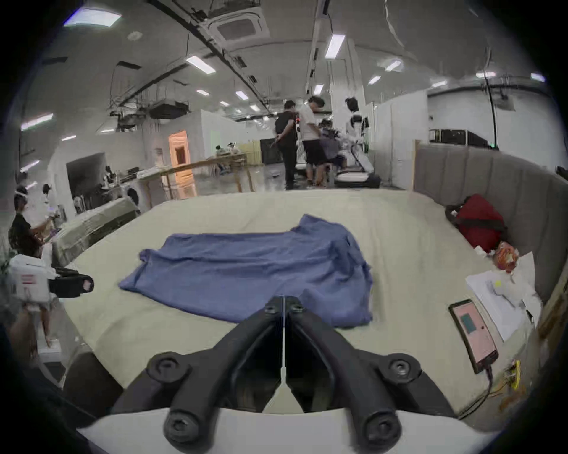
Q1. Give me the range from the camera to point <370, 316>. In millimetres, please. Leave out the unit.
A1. 233

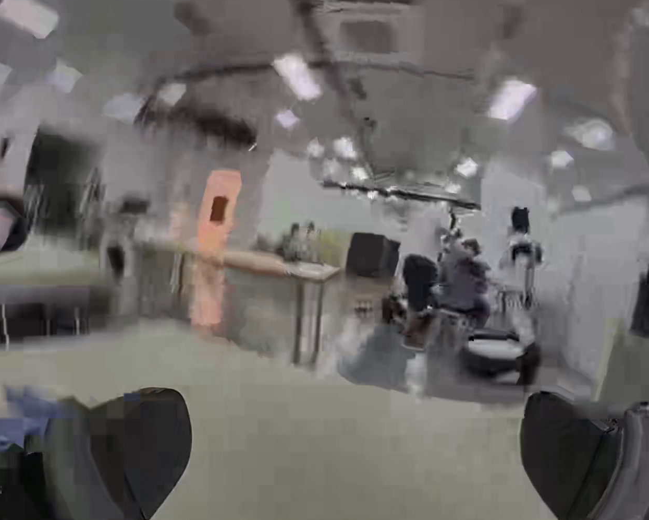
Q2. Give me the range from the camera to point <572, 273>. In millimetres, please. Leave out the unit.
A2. 2501

